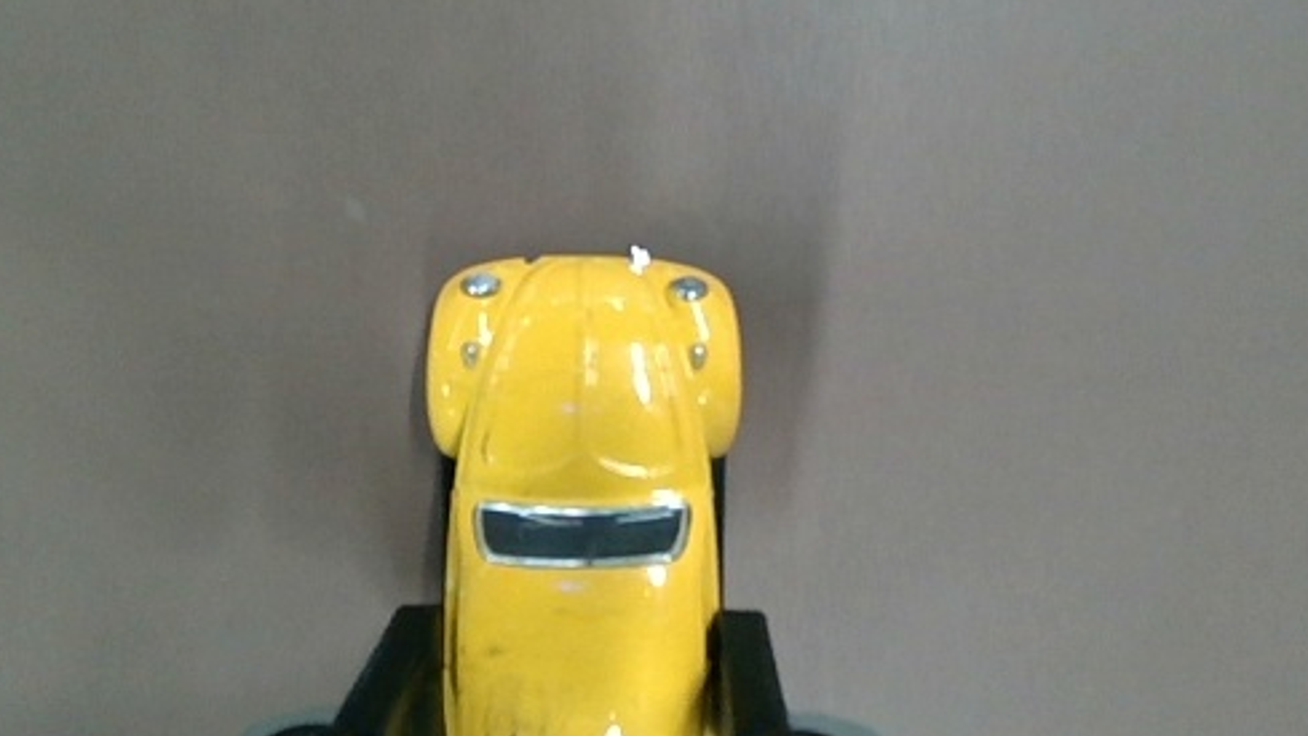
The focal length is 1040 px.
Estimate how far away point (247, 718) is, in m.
0.171
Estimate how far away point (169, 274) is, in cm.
16.6
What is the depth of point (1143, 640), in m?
0.181
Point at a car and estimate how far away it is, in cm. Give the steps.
Location: (581, 558)
Edge pixels: (448, 587), (718, 587)
Size in the image = 718 - 448 = 270 px
Real size ≈ 3.7 cm
Depth = focal length * real size / size in the image = 1040 * 3.7 / 270 = 14.3 cm
